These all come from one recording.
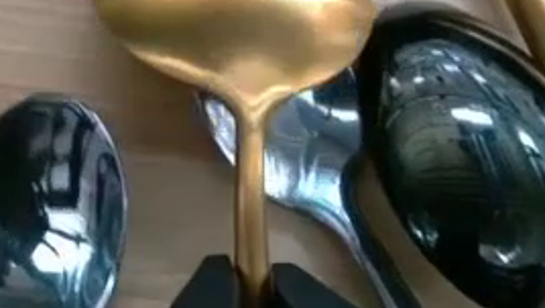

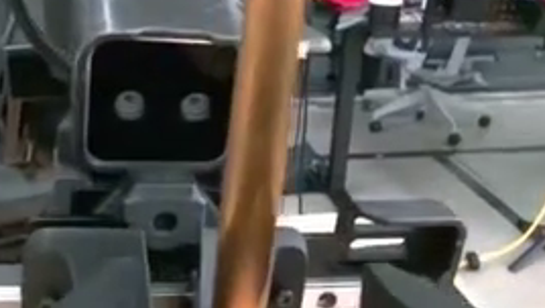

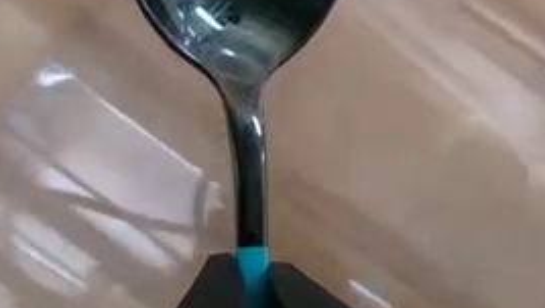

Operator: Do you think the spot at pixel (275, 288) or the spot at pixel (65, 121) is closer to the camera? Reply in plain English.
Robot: That's the spot at pixel (275, 288).
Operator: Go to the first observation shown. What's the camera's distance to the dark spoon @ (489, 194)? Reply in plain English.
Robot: Roughly 112 millimeters from the viewpoint.
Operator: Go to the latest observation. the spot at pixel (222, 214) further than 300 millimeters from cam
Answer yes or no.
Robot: no
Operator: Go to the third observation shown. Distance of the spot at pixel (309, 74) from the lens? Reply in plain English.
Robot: Its depth is about 180 millimeters.
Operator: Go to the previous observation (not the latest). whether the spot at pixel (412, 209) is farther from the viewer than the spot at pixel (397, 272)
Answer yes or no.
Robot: yes
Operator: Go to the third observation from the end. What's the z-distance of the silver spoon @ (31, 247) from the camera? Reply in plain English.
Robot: The silver spoon @ (31, 247) sits about 100 millimeters away.
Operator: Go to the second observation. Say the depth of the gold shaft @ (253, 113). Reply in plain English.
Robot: Around 93 millimeters.
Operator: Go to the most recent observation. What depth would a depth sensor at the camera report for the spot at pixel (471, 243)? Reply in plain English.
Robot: The spot at pixel (471, 243) sits about 176 millimeters away.
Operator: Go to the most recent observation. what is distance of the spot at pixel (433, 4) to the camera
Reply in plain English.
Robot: Approximately 182 millimeters.
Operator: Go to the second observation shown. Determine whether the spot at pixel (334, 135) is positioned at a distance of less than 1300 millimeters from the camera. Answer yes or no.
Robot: no
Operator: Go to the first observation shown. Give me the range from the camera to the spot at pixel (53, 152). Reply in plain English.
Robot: Close to 104 millimeters.
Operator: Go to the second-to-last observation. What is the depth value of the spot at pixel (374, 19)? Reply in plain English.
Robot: About 2195 millimeters.
